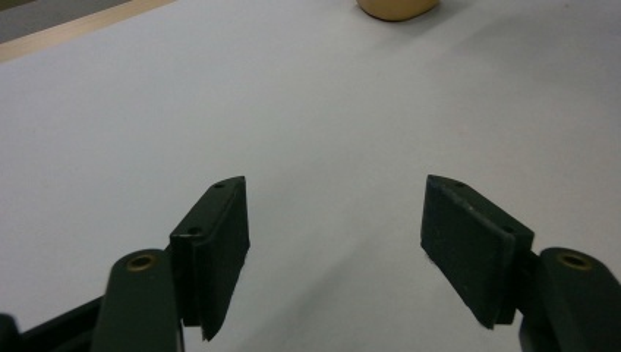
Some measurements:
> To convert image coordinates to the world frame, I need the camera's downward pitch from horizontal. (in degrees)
52
